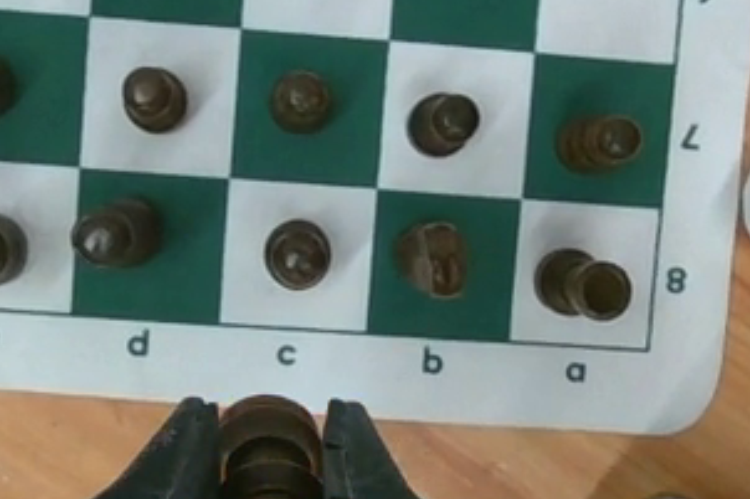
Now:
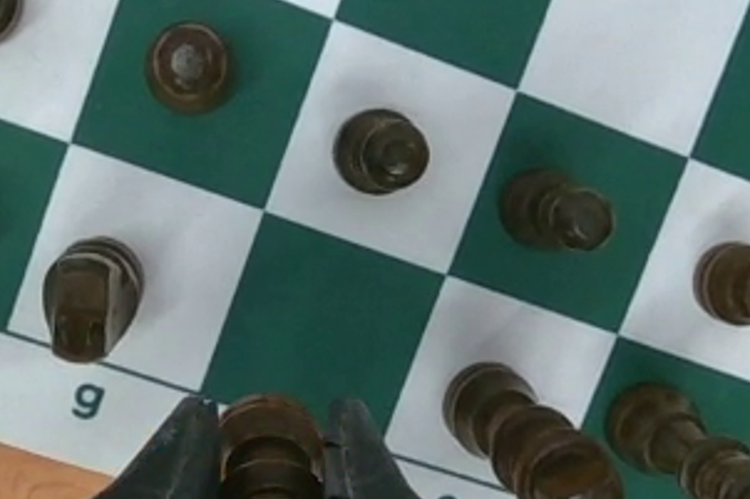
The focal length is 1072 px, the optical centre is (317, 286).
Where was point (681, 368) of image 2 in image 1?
[143, 181]
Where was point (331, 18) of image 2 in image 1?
out of view
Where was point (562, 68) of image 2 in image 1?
out of view
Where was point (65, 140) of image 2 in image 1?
out of view
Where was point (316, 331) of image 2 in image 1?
out of view
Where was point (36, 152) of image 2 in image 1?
out of view
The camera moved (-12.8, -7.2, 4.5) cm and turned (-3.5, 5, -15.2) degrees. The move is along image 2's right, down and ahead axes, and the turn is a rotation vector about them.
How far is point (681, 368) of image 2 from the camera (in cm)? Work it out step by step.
In image 1: (143, 181)
Lens distortion: small
Without the rotation = (143, 181) rotated by (3.5, -5, 15.2) degrees = (88, 57)
Disparity in x = 88 - 681 = -593 px
Pixels from centre = 88 - 317 = -229 px
Depth = (focal length · move right - pixels from centre · move ahead) / disparity = (1072 · (-12.8) - (-229) · 4.5) / (-593) = (-13721.6 - (-1030.5)) / (-593) = -12691.1 / (-593) = 21.4 cm
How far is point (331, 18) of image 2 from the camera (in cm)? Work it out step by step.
In image 1: out of view, so can't triangulate
Estimated depth ≈ 19.4 cm
